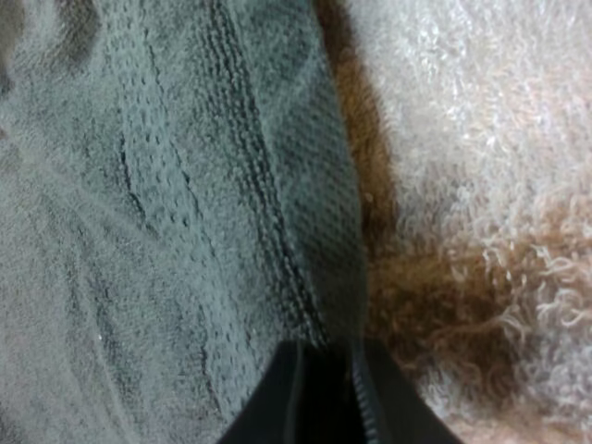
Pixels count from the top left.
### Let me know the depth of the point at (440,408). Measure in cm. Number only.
13.3

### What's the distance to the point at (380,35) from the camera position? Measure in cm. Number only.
12.3

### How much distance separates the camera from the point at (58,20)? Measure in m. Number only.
0.172

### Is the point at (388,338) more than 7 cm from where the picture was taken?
Yes.

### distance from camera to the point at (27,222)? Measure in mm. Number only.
209

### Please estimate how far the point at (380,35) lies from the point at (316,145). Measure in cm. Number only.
2.8

